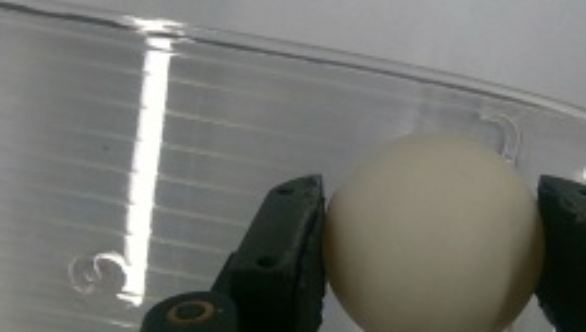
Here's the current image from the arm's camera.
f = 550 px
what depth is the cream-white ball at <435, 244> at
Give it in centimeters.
8 cm
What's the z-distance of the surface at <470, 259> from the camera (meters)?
0.08 m
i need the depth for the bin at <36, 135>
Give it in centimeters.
19 cm
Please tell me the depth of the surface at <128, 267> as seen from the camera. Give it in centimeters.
20 cm
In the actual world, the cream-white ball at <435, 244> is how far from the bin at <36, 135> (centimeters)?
16 cm
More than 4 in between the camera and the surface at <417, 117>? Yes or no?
yes
